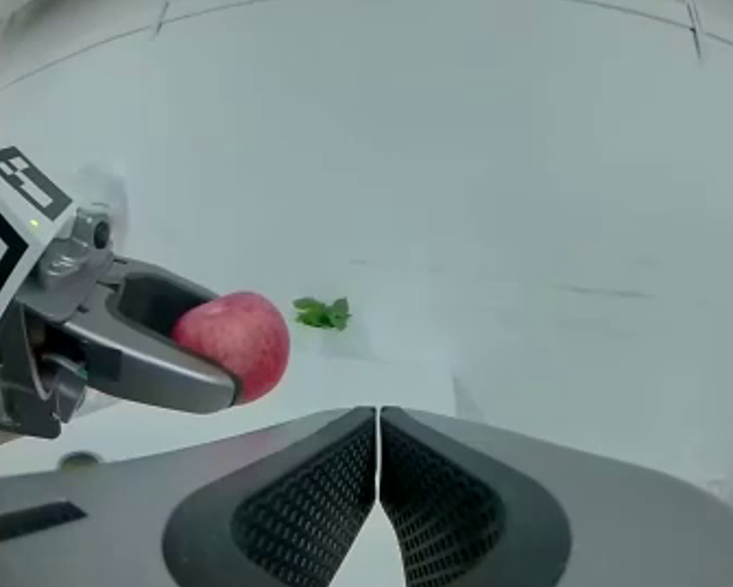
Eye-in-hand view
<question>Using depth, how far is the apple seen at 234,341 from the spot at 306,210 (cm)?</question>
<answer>Somewhere around 91.6 cm.</answer>
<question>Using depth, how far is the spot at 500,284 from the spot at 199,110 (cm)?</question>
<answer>Somewhere around 128.1 cm.</answer>
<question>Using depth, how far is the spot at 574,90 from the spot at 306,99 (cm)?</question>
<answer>Somewhere around 90.1 cm.</answer>
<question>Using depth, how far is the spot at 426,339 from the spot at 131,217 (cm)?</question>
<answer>Somewhere around 128.1 cm.</answer>
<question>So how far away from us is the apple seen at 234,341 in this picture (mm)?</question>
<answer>That's 183 mm.</answer>
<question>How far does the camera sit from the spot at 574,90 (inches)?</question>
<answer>I'd estimate 31.6 in.</answer>
